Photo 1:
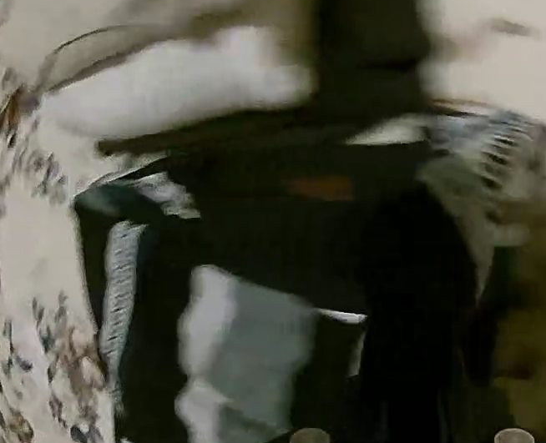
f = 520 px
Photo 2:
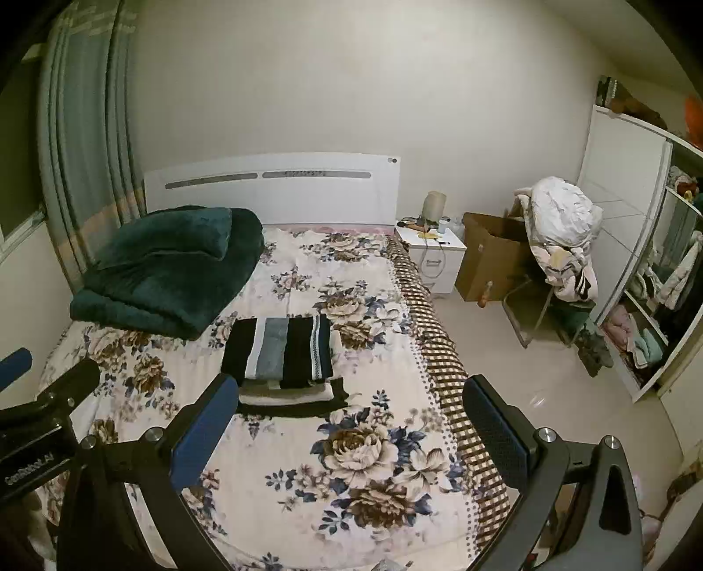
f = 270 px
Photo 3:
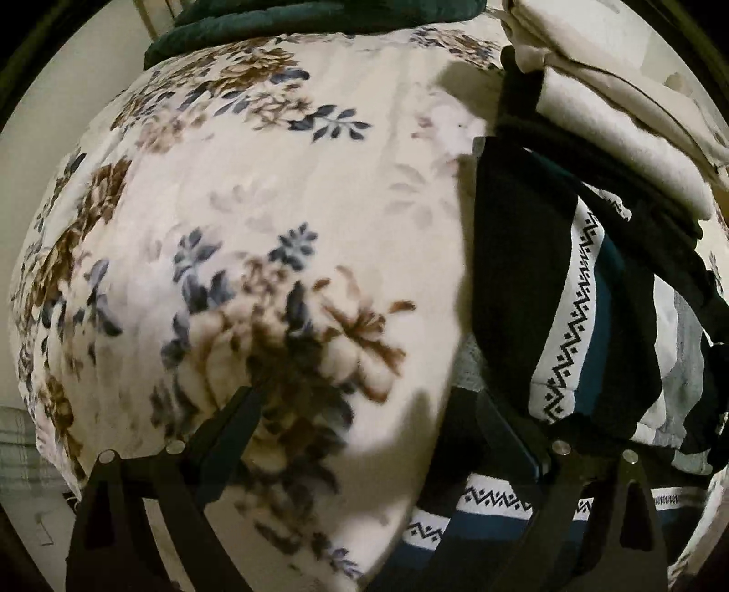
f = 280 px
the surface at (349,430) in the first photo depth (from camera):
88 millimeters
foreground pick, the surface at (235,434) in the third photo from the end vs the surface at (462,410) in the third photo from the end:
The surface at (462,410) in the third photo from the end
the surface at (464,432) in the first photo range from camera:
81 millimeters
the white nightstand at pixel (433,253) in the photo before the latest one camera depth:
1622 millimeters
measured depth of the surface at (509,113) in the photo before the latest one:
1351 millimeters
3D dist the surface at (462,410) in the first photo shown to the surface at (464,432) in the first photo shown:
5 millimeters
